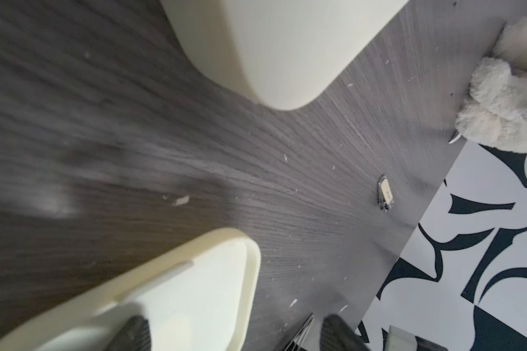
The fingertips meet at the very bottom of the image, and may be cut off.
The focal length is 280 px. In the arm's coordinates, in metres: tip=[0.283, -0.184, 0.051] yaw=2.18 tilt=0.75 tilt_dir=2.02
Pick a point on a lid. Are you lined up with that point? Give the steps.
Lid: pixel (191, 280)
Spot straight below the gripper: (191, 289)
Error right in the picture ≈ 0.000 m
Error up in the picture ≈ 0.005 m
Picture right, in the arm's axes = (cos(yaw), sin(yaw)) = (cos(2.18), sin(2.18)) = (-0.572, 0.820)
Picture up, in the arm's axes = (-sin(yaw), cos(yaw)) = (-0.820, -0.572)
Move = error right * picture right + error up * picture up = 0.000 * (-0.572, 0.820) + 0.005 * (-0.820, -0.572) = (-0.004, -0.003) m
Goal = tip + move = (0.283, -0.184) + (-0.004, -0.003) = (0.279, -0.187) m
Distance to move = sqrt((-0.004)^2 + (-0.003)^2) = 0.005 m
Lined up (within 0.02 m)? 0.005 < 0.02, so yes
